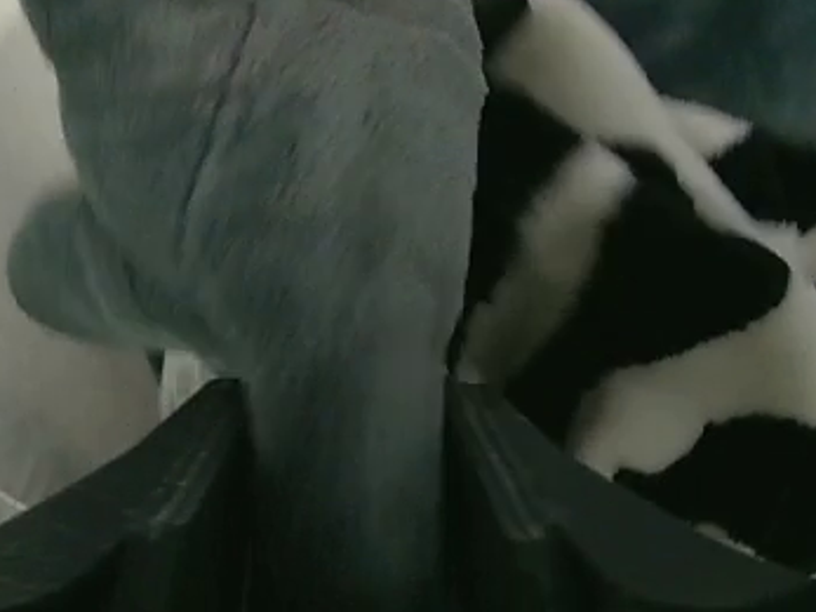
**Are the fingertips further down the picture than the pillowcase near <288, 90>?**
yes

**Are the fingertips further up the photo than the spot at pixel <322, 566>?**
yes

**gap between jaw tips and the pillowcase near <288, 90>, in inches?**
approximately 2.0 in

